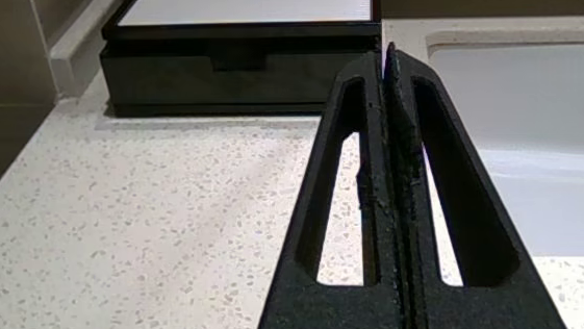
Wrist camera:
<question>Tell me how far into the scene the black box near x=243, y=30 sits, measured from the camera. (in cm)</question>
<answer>The black box near x=243, y=30 sits about 50.1 cm away.</answer>
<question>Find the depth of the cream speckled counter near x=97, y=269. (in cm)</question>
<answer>I'd estimate 41.4 cm.</answer>
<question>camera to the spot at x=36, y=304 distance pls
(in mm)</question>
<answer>396 mm, roughly.</answer>
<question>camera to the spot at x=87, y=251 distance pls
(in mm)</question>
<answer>Roughly 426 mm.</answer>
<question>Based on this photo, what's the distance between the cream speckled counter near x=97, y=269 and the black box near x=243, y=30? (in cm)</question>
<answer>Roughly 20.0 cm.</answer>
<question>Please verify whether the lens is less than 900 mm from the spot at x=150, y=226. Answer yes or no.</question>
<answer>Yes.</answer>
